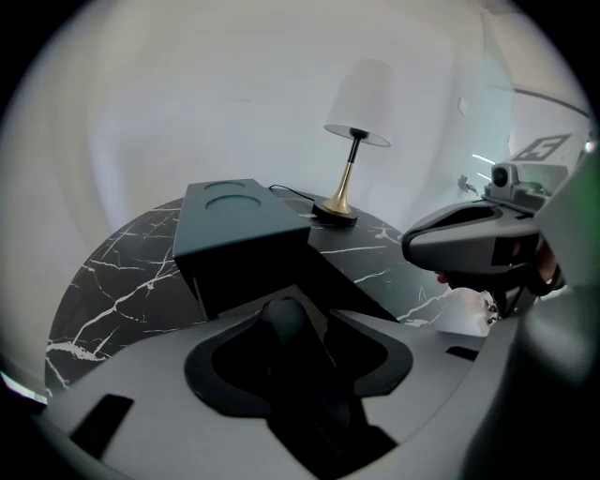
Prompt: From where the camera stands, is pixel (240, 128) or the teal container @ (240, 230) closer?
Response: Going with the teal container @ (240, 230).

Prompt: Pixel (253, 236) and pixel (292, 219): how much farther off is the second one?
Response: Looks like 4.1 cm.

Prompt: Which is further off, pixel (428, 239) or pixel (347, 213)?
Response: Pixel (347, 213), I'd say.

